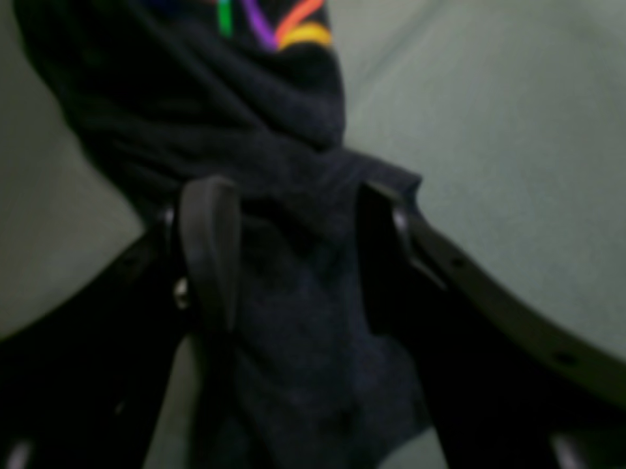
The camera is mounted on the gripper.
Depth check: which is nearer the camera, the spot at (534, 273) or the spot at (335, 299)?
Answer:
The spot at (335, 299).
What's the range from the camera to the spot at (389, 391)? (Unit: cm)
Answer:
Roughly 14.8 cm.
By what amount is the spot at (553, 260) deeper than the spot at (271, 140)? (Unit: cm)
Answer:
Roughly 2.4 cm.
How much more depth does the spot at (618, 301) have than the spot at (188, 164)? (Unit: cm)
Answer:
Roughly 2.5 cm.
